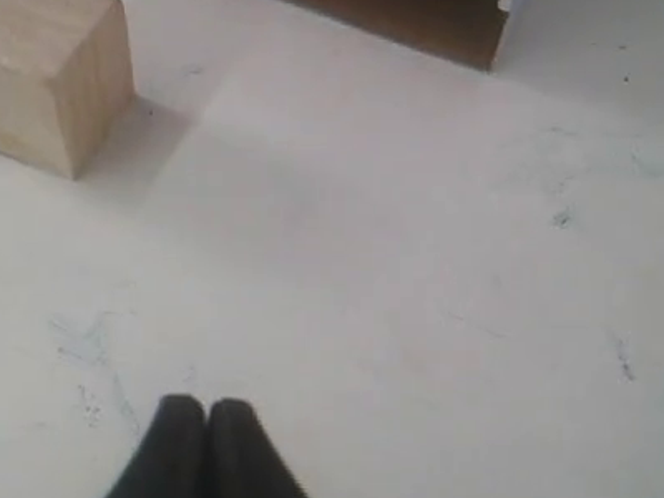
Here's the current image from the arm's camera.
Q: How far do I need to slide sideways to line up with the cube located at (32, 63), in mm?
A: 73 mm to the left
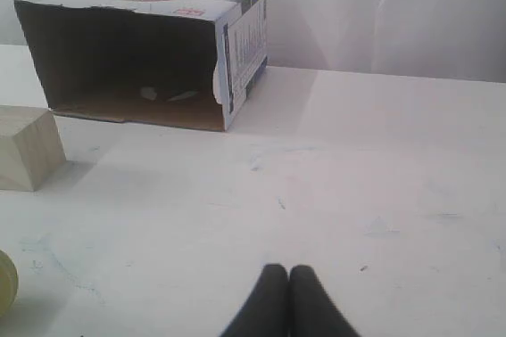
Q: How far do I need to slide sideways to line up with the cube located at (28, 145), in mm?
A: 248 mm to the left
